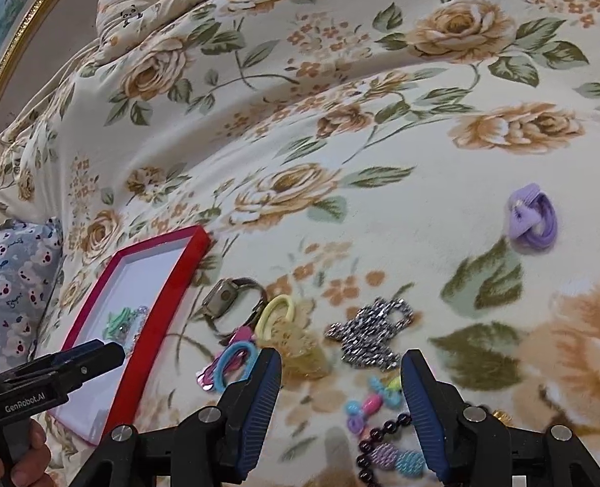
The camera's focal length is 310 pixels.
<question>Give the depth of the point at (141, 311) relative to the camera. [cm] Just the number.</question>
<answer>34.3</answer>
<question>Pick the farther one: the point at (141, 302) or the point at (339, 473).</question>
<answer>point at (141, 302)</answer>
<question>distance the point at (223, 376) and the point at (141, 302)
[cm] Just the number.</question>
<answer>21.8</answer>
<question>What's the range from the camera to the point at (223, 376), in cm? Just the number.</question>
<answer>20.6</answer>
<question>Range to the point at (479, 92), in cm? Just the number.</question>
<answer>33.4</answer>
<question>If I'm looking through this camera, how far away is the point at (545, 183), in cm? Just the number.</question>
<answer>18.6</answer>
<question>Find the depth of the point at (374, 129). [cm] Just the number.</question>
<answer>37.1</answer>
